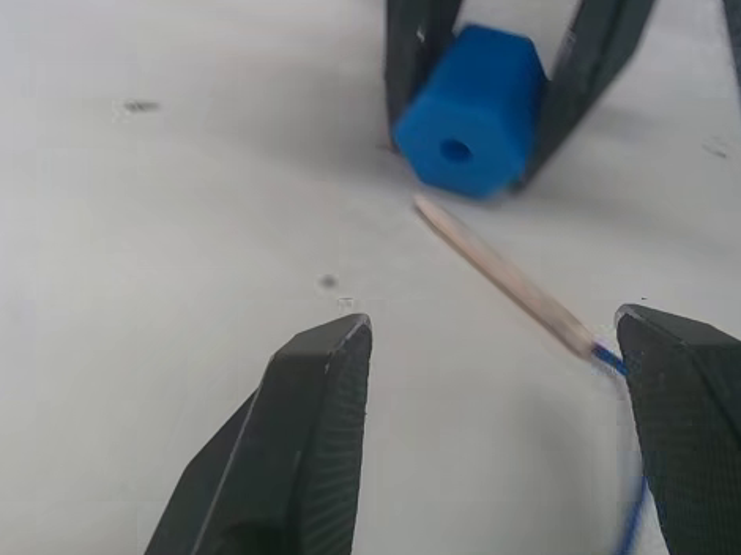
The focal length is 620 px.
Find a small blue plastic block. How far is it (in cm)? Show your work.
Location: (465, 131)
Endpoints: (447, 190), (496, 30)
Apparent size = √((496 − 447)² + (190 − 30)²) = 167 px
Physical size ≈ 4.0 cm
Distance from the camera = focal length × physical size ÷ apparent size = 620 × 4.0 ÷ 167 = 14.9 cm
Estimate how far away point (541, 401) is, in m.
0.13
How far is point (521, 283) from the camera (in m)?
0.14
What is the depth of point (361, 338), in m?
0.09
